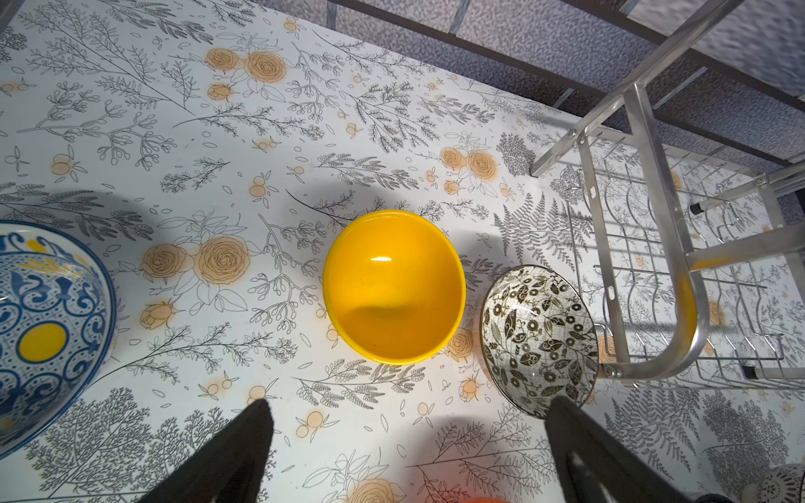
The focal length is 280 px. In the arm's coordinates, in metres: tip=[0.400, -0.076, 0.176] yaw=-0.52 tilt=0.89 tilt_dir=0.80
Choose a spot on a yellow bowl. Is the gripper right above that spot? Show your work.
Yellow bowl: at (394, 288)
Where the gripper would land: (349, 386)
Error right in the picture: about 0.032 m
Error up in the picture: about 0.077 m
Picture right, in the arm's axes = (cos(yaw), sin(yaw)) = (cos(-0.52), sin(-0.52)) = (0.868, -0.497)
Picture up, in the arm's axes = (-sin(yaw), cos(yaw)) = (0.497, 0.868)
Move = error right * picture right + error up * picture up = 0.032 * (0.868, -0.497) + 0.077 * (0.497, 0.868) = (0.066, 0.051) m
Target = tip + move = (0.400, -0.076) + (0.066, 0.051) = (0.466, -0.025) m
Length of the move = sqrt(0.066^2 + 0.051^2) = 0.083 m
Lined up (within 0.02 m)? 0.083 >= 0.02, so no
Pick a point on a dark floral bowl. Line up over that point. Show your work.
Dark floral bowl: at (540, 340)
Where the gripper would land: (349, 386)
Error right in the picture: about 0.185 m
Error up in the picture: about 0.038 m
Picture right, in the arm's axes = (cos(yaw), sin(yaw)) = (cos(-0.52), sin(-0.52)) = (0.868, -0.497)
Picture up, in the arm's axes = (-sin(yaw), cos(yaw)) = (0.497, 0.868)
Move = error right * picture right + error up * picture up = 0.185 * (0.868, -0.497) + 0.038 * (0.497, 0.868) = (0.179, -0.059) m
Target = tip + move = (0.400, -0.076) + (0.179, -0.059) = (0.579, -0.135) m
Length of the move = sqrt(0.179^2 + (-0.059)^2) = 0.188 m
Lined up before moving (within 0.02 m)? 0.188 >= 0.02, so no
